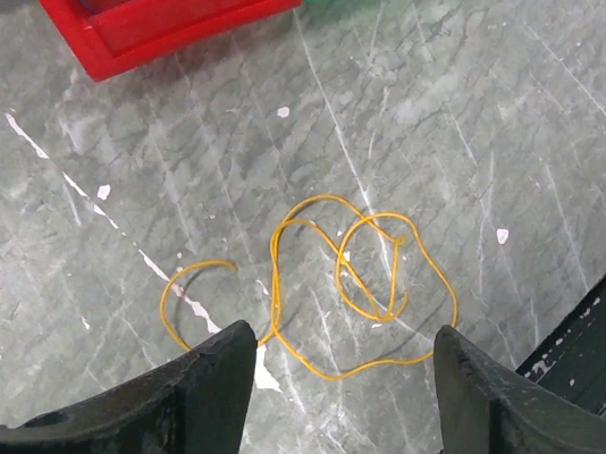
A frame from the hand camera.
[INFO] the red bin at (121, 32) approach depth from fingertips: 160 millimetres
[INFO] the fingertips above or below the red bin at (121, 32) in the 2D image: below
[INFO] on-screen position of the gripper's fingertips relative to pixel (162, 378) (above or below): above
